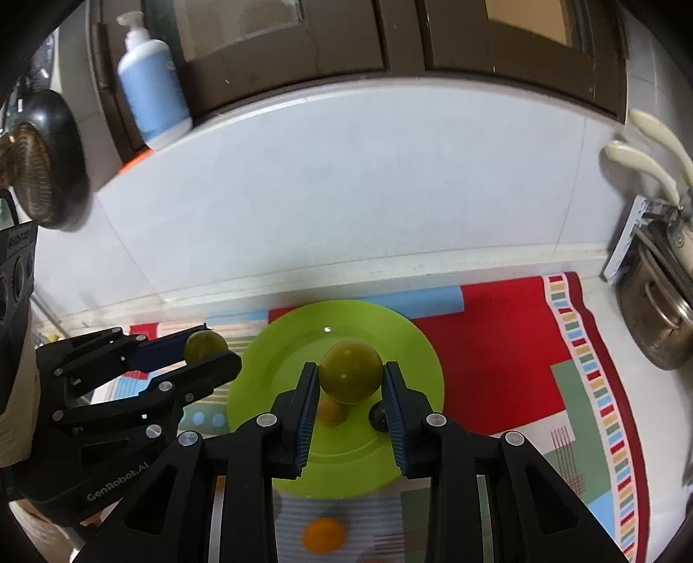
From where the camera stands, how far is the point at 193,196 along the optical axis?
231mm

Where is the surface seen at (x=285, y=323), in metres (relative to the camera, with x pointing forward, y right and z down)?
(0.310, -0.077, 0.030)

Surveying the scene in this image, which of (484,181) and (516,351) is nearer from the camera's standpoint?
(484,181)

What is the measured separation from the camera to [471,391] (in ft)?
0.778

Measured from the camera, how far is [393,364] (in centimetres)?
11.6

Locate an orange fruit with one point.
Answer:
(324,535)

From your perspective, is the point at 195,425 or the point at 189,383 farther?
the point at 195,425

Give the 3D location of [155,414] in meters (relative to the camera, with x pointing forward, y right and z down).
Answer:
(0.082, -0.081, 0.049)

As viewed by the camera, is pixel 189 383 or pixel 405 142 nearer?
pixel 189 383

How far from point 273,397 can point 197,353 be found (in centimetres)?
14.8

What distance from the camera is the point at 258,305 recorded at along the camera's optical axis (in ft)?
1.083

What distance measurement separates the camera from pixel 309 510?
18.1 centimetres

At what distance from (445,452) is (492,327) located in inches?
10.06

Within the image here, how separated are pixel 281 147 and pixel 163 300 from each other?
0.982 feet

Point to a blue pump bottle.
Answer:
(151,90)

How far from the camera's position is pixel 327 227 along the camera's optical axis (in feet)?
0.889

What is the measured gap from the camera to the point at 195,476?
52 mm

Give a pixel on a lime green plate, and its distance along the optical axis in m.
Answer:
[277,359], 0.288 m

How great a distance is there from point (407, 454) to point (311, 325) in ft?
0.809

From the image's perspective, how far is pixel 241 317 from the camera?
332 mm
